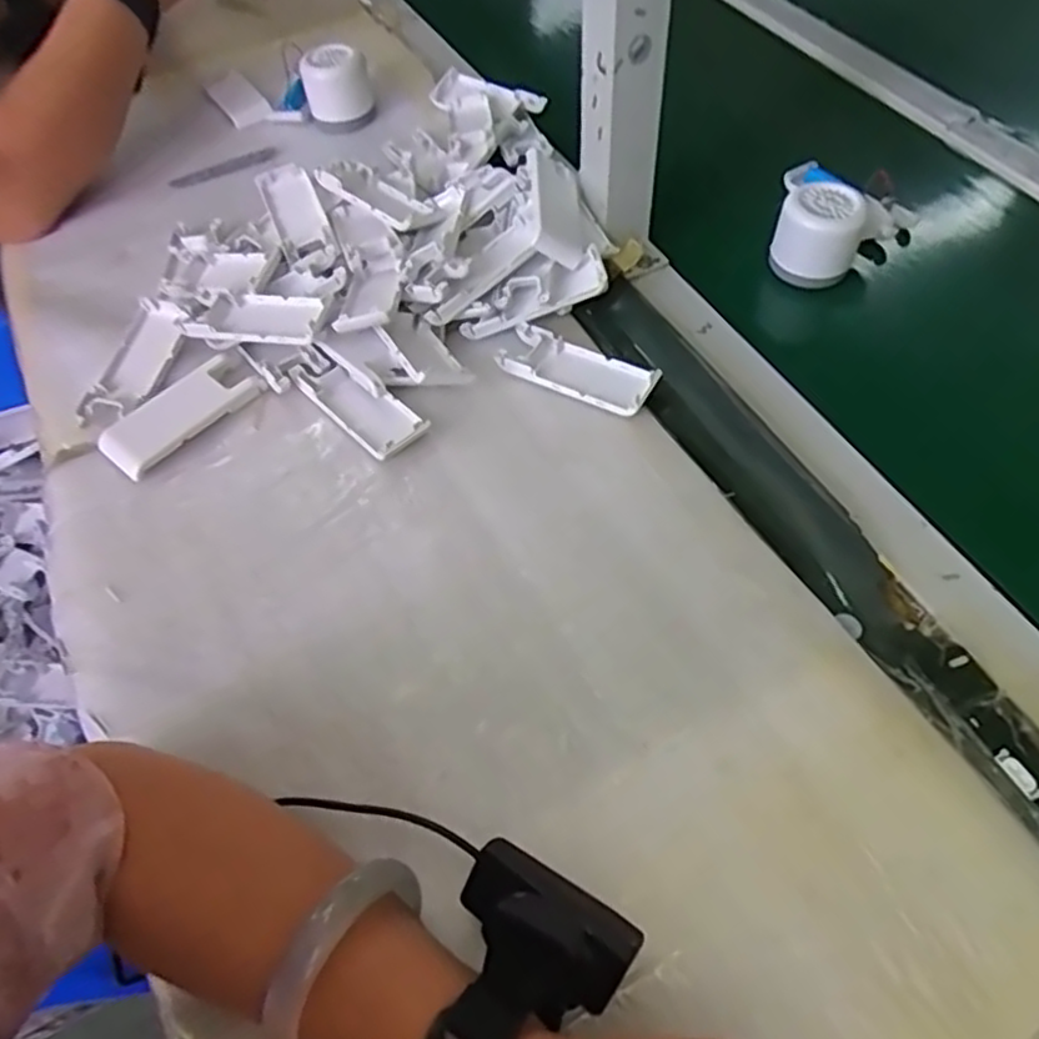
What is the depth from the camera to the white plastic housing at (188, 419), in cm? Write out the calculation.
Opposite edges: (111, 462), (248, 366)
Physical span parallel to the image plane ≈ 10.7 cm
Span in pixels = √((248 − 111)² + (462 − 366)²) = 167 px
Focal length ≈ 770 px
Distance = focal length × physical span ÷ span in pixels = 770 × 10.7 ÷ 167 = 49.3 cm
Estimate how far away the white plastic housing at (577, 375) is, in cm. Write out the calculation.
Opposite edges: (499, 350), (644, 403)
Physical span parallel to the image plane ≈ 10.2 cm
Span in pixels = √((644 − 499)² + (403 − 350)²) = 154 px
Distance = focal length × physical span ÷ span in pixels = 770 × 10.2 ÷ 154 = 51.0 cm
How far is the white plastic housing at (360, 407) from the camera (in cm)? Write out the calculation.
Opposite edges: (295, 366), (404, 448)
Physical span parallel to the image plane ≈ 8.8 cm
Span in pixels = √((404 − 295)² + (448 − 366)²) = 136 px
Distance = focal length × physical span ÷ span in pixels = 770 × 8.8 ÷ 136 = 49.8 cm
